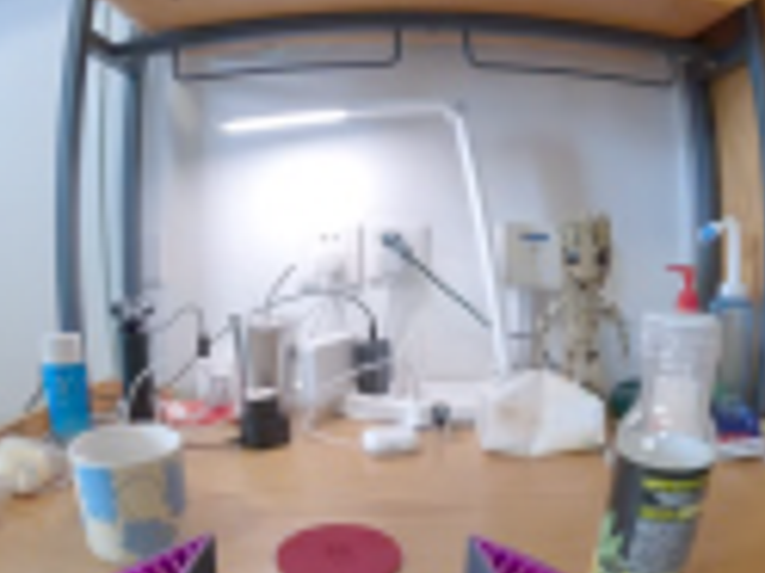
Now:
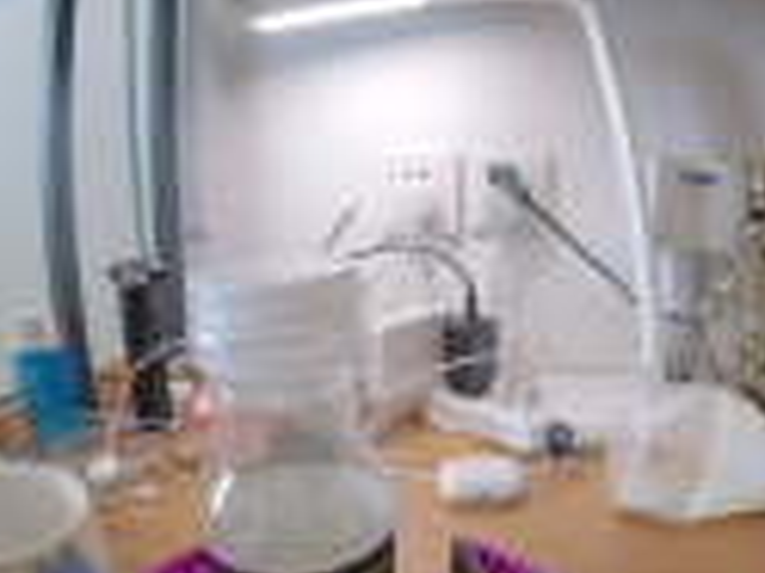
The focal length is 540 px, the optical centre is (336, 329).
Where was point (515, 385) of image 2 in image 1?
[406, 386]
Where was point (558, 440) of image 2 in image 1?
[440, 413]
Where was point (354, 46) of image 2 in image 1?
[285, 141]
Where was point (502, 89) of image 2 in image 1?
[393, 177]
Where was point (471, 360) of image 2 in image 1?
[374, 366]
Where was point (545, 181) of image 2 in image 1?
[423, 243]
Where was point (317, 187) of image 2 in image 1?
[254, 248]
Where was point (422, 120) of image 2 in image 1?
[334, 200]
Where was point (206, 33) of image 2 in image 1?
[167, 120]
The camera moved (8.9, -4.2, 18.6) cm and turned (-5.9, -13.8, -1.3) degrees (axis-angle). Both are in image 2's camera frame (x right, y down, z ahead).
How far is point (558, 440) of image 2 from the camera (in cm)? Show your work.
Same point in image 1: (440, 413)
Lens distortion: too large to triangulate
Depth by eye ≈ 37.0 cm
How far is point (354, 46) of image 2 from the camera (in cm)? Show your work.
Same point in image 1: (285, 141)
Lens distortion: too large to triangulate
Depth by eye ≈ 51.5 cm
